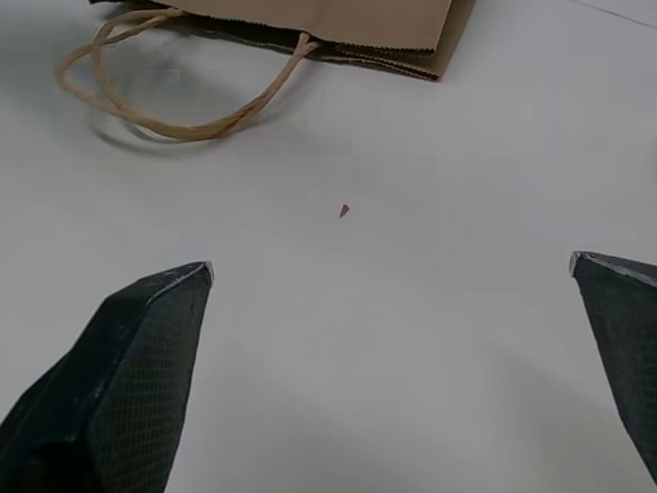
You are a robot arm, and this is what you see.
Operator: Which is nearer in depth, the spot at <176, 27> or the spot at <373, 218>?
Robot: Looks like the spot at <373, 218>.
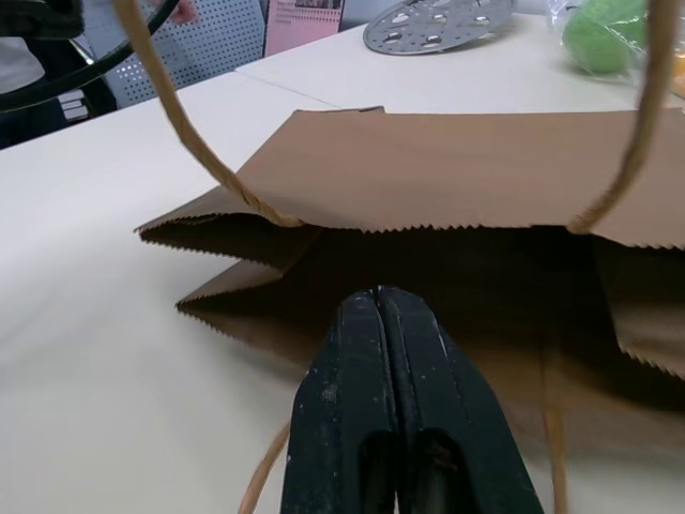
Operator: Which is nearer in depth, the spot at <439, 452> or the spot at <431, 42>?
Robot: Looks like the spot at <439, 452>.
